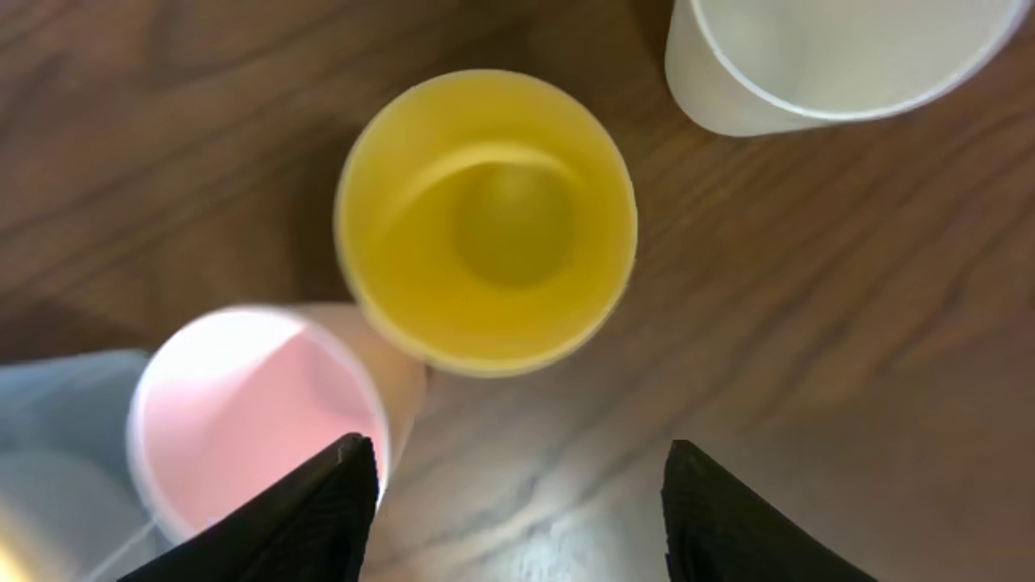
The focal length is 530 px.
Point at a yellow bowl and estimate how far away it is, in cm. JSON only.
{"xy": [487, 209], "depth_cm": 21.4}
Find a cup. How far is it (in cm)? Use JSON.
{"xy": [781, 65], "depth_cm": 19.9}
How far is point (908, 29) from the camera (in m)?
0.135
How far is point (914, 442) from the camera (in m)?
0.210
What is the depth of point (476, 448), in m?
0.229
